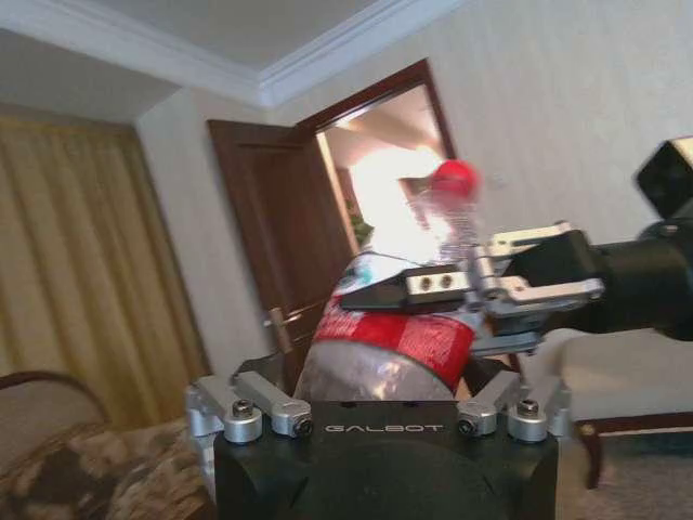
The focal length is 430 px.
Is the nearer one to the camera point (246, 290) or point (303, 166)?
point (246, 290)

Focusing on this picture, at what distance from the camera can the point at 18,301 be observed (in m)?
2.04

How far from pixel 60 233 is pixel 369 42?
2.05 meters

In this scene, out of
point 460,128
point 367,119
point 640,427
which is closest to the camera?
point 640,427

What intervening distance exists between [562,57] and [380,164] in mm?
1197

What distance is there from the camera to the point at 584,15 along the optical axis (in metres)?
2.01

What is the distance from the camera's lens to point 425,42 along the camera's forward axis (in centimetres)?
236.6

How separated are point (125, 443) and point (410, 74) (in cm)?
225.9

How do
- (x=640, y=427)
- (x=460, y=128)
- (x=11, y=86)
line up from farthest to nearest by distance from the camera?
(x=460, y=128)
(x=11, y=86)
(x=640, y=427)

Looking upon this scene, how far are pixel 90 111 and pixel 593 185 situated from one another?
102.73 inches

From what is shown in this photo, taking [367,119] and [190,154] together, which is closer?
[190,154]

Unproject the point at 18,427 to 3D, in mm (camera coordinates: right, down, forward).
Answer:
(-1095, 538, 1400)

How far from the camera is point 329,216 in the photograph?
2.68 m

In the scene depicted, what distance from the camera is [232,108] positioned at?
8.313ft

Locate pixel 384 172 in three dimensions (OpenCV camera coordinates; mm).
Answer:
(245, -632, 2914)

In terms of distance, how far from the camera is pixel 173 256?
277.1 cm

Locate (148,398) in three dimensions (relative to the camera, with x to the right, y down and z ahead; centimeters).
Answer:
(-113.8, 75.5, 240.5)

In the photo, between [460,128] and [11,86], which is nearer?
[11,86]

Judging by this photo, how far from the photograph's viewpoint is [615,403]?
5.352 ft

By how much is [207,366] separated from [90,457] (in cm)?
146.2

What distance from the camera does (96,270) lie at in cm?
239.7

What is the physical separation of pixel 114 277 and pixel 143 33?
1.33 meters

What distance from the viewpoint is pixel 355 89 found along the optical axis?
259.1 centimetres
